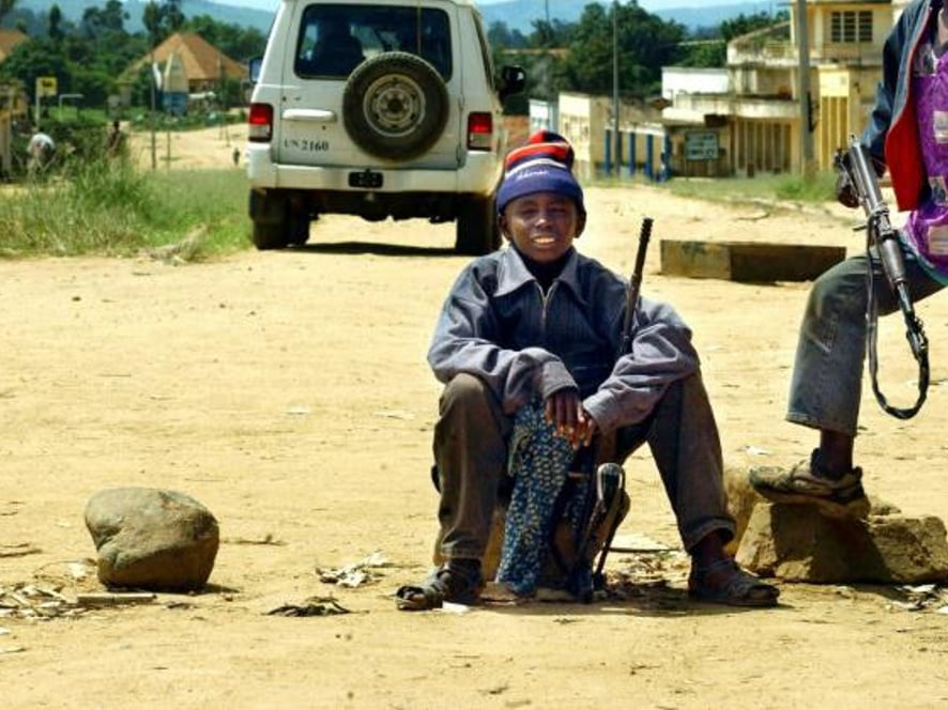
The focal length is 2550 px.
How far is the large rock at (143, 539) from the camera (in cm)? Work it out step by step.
Edges: (85, 526), (219, 526)
Real span ~ 34.3 cm
Span in the image = 219 - 85 = 134 px
Distance = focal length * real span / span in the image = 2550 * 34.3 / 134 = 652.7 cm
